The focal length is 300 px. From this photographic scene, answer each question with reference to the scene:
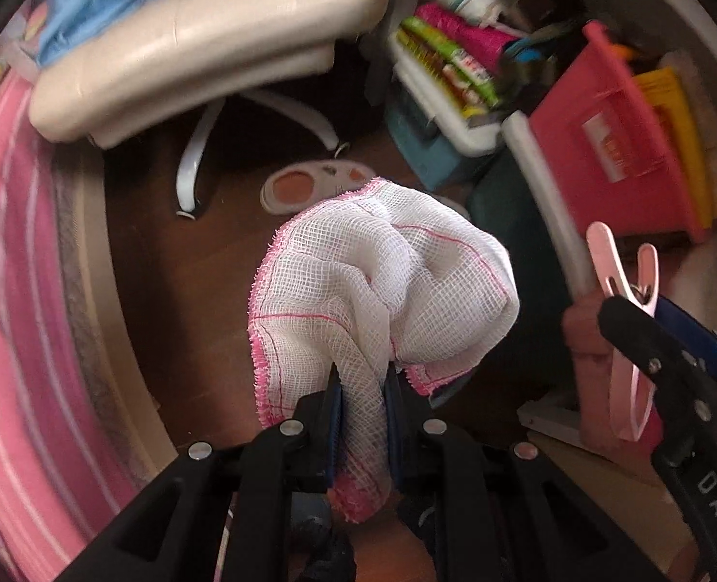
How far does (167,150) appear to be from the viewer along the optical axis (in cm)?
62.4

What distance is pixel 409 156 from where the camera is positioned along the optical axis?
26.14 inches

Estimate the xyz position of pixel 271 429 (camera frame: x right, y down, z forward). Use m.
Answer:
(-0.024, 0.038, 0.073)

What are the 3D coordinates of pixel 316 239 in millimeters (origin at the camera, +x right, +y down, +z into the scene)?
(-19, -23, 129)

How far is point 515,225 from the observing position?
50.6cm

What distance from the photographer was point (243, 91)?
525 millimetres

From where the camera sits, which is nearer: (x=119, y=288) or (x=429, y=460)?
(x=429, y=460)

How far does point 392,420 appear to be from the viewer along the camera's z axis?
8.3 centimetres

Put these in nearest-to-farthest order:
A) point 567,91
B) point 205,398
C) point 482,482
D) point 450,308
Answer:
1. point 482,482
2. point 450,308
3. point 567,91
4. point 205,398

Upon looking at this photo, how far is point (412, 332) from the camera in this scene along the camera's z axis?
0.109m

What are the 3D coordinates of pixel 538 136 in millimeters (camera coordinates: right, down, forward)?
(261, -228, 335)

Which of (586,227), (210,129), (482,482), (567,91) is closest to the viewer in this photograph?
(482,482)

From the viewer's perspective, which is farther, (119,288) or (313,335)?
(119,288)

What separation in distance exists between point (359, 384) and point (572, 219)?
0.415 metres

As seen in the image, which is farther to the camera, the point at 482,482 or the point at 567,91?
the point at 567,91

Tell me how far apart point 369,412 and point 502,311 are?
0.212 ft

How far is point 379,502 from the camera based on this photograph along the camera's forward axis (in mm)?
83

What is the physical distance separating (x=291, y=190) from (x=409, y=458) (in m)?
0.617

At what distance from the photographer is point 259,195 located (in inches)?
25.01

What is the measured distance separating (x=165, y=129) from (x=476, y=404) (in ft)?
3.650

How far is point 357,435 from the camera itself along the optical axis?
0.090 m

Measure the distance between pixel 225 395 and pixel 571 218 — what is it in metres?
0.721

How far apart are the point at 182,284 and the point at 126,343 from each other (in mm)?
229
